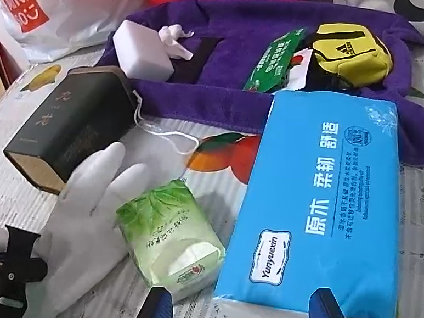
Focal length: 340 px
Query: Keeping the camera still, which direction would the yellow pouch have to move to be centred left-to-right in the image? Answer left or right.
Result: left
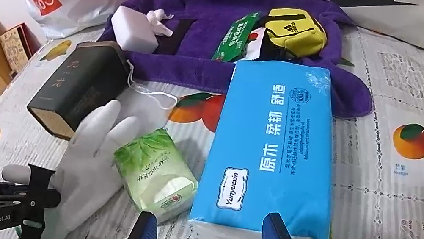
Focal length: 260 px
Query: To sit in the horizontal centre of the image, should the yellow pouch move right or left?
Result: left
